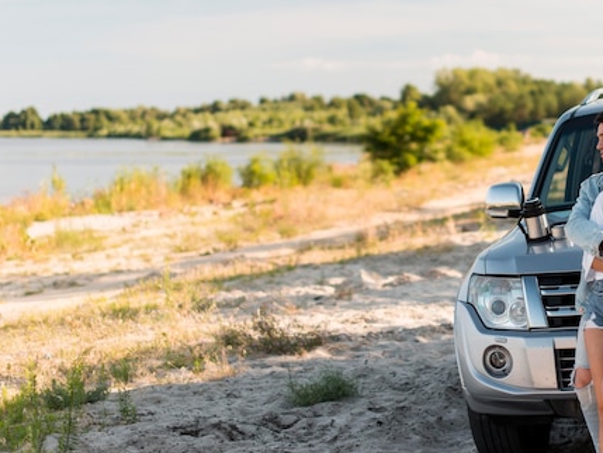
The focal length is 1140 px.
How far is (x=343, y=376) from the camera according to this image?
8.25 metres

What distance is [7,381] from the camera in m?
9.00

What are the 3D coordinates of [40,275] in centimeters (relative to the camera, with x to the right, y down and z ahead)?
(-419, 78, 1837)

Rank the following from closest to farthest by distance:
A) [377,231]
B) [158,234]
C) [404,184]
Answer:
[377,231]
[158,234]
[404,184]

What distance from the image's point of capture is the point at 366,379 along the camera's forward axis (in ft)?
26.9

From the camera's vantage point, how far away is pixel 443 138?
1898 inches

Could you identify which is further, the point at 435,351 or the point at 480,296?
the point at 435,351

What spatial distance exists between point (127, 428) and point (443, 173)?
33.2m

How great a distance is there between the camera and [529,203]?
5.56 metres

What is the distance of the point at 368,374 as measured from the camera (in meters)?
8.31

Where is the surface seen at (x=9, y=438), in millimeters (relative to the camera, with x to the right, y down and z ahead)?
(-1734, 1255, 6796)

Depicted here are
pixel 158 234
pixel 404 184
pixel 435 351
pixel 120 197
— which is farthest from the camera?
pixel 404 184

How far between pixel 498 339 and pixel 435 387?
2729 mm

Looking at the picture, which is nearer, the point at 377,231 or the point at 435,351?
the point at 435,351

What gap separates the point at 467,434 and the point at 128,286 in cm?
954

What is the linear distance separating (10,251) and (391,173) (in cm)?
1947

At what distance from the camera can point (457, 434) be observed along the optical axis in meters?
6.69

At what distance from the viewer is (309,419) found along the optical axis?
7208 mm

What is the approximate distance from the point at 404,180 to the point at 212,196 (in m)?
7.56

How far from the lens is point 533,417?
5.11 metres

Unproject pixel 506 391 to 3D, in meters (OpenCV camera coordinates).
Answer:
(0.91, 0.73, 5.01)

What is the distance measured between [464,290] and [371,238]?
12.7 meters

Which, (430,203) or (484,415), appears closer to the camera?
(484,415)
